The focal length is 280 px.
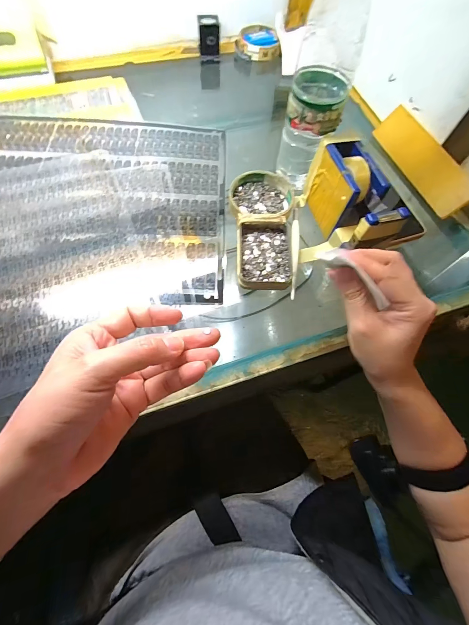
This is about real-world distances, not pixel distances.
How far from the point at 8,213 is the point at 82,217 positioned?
0.090 m

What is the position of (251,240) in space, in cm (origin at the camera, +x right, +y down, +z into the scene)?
(2.1, -8.9, 34.9)

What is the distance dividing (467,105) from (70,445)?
1.765 feet

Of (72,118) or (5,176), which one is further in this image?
(72,118)

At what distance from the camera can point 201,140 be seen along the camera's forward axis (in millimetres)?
426

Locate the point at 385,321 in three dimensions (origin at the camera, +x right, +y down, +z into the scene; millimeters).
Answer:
(123, 7, 229)

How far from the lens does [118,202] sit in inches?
14.16

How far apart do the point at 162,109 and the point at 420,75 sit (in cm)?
47.2

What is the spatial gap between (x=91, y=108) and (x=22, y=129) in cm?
10.7

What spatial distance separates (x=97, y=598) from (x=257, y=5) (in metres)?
1.249

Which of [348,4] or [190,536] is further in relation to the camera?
[348,4]

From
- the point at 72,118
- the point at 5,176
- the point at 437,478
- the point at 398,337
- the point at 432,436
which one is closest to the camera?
the point at 398,337

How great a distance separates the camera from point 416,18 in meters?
0.384

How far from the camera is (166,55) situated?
0.537 m

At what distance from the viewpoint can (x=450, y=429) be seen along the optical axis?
0.265 metres

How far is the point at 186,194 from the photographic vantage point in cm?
37.4

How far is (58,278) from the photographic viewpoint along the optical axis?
1.016 feet

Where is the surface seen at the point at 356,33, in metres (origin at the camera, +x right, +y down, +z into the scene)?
(0.199, -0.456, 0.460)

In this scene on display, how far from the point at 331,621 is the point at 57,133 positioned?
61.1 centimetres

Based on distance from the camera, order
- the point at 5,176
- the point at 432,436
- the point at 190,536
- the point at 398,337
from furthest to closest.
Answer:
the point at 5,176, the point at 190,536, the point at 432,436, the point at 398,337

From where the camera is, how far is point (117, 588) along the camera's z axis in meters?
0.316

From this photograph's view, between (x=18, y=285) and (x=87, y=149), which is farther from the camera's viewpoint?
(x=87, y=149)

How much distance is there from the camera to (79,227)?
0.340 meters
